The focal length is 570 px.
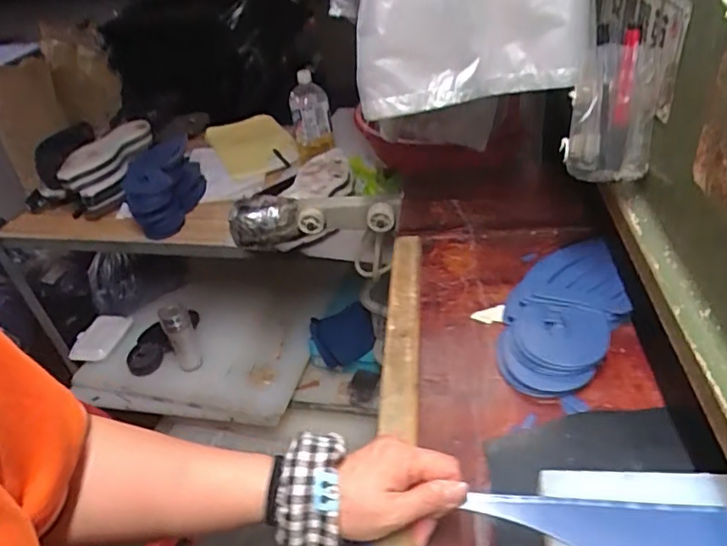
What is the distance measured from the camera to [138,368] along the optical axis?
4.904 ft

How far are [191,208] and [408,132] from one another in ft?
1.83

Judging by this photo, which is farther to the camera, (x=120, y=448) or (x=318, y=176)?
(x=318, y=176)

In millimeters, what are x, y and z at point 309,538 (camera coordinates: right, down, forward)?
(-37, 181, 388)

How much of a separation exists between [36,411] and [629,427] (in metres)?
0.45

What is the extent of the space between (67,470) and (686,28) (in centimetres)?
57.6

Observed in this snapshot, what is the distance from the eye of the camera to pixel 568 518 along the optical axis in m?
0.39

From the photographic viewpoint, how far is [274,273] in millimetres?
1603

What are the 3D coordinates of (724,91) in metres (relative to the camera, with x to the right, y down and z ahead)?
(0.260, -0.130, 0.410)

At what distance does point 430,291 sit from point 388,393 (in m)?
0.18

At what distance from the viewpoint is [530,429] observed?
0.50 m

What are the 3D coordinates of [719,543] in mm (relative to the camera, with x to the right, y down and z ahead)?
(230, 174, 368)

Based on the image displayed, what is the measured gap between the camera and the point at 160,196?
3.854 ft

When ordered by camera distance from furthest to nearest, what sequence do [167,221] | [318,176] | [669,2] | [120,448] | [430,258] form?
[167,221], [318,176], [430,258], [669,2], [120,448]

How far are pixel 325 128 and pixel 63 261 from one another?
0.97 m

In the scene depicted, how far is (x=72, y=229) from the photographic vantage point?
1.33 metres

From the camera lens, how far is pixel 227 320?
158.9cm

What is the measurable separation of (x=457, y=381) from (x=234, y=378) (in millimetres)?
1062

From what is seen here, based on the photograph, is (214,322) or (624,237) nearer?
(624,237)

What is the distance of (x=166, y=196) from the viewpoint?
1175mm

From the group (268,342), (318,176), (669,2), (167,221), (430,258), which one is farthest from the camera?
(268,342)

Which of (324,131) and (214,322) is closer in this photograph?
(324,131)

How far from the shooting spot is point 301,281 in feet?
5.17
